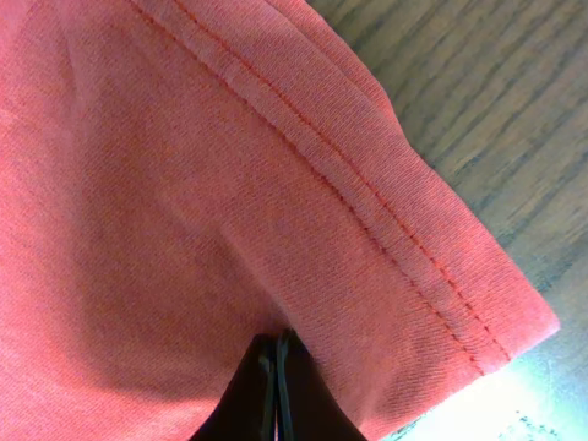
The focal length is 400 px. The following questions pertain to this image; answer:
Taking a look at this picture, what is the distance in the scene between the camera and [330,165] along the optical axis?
0.09 metres

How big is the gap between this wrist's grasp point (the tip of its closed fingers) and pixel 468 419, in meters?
0.05

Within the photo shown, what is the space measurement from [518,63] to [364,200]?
1.67 inches

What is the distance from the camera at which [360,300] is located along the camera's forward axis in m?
0.09

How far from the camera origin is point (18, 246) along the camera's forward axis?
0.09 meters

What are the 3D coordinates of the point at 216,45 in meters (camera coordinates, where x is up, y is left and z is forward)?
(0.037, 0.016, 0.082)

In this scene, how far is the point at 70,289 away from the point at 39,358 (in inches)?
0.82

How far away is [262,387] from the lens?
0.07 meters

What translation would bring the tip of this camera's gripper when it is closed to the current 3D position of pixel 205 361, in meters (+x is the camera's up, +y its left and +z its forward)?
(0.000, 0.017, 0.001)

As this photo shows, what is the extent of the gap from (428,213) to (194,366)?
0.07 m

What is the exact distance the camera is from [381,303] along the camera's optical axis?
0.09 m

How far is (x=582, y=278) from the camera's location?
9.3 cm

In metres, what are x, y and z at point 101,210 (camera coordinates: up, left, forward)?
(0.002, 0.045, 0.089)

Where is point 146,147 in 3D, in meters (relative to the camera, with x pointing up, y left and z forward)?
(0.016, 0.033, 0.086)

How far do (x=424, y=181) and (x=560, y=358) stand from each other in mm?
55

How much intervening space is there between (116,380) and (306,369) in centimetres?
5.3

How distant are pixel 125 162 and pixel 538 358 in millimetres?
106

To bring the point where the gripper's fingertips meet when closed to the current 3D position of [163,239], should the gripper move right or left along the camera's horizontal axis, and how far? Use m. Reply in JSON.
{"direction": "left", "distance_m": 0.025}

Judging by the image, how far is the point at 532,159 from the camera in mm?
88

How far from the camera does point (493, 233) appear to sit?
9.1 cm

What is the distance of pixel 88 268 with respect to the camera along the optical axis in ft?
0.30
